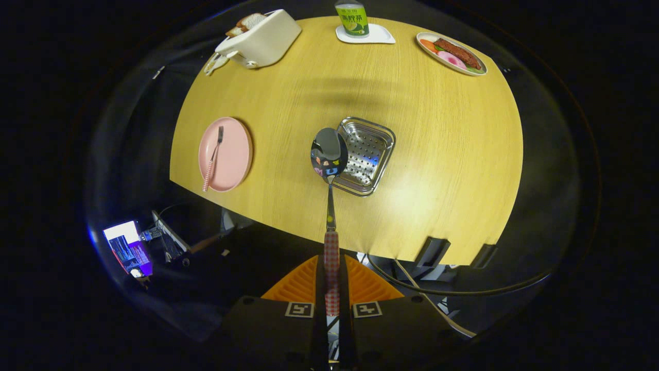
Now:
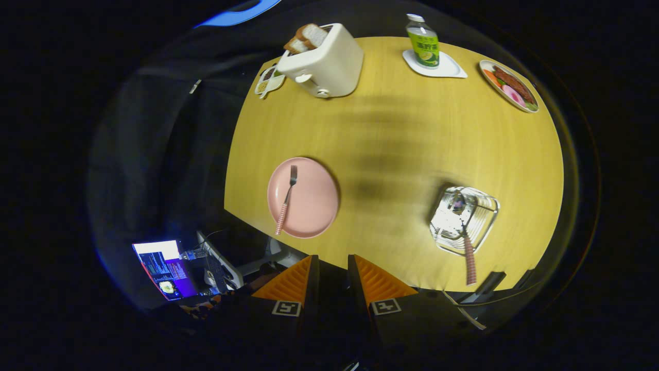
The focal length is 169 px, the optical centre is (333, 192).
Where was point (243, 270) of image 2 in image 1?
[195, 246]
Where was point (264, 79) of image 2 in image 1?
[214, 59]
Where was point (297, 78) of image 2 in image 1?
[228, 55]
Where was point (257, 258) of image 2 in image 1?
[211, 234]
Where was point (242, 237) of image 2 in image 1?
[192, 214]
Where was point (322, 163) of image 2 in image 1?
[242, 121]
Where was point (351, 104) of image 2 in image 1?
[275, 71]
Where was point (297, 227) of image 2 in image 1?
[220, 182]
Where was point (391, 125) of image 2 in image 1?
[304, 84]
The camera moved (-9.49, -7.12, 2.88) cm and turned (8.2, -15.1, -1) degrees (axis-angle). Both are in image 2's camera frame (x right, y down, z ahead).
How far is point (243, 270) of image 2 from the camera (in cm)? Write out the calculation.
In image 1: (195, 246)
Lens distortion: too large to triangulate
Depth ≈ 106.0 cm
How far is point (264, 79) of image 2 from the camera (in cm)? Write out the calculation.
In image 1: (214, 59)
Lens distortion: too large to triangulate
Depth ≈ 47.9 cm
